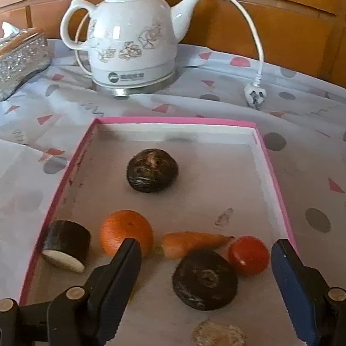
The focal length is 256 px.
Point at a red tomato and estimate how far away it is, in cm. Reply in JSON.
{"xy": [249, 254], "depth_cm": 17.3}
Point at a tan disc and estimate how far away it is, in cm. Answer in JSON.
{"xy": [217, 343], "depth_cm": 12.5}
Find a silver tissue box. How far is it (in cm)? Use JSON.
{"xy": [7, 65], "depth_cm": 34.4}
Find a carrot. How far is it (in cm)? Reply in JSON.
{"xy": [195, 243], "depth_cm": 18.3}
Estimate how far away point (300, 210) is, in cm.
23.7
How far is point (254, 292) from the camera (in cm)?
17.4
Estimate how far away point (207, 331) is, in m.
0.13
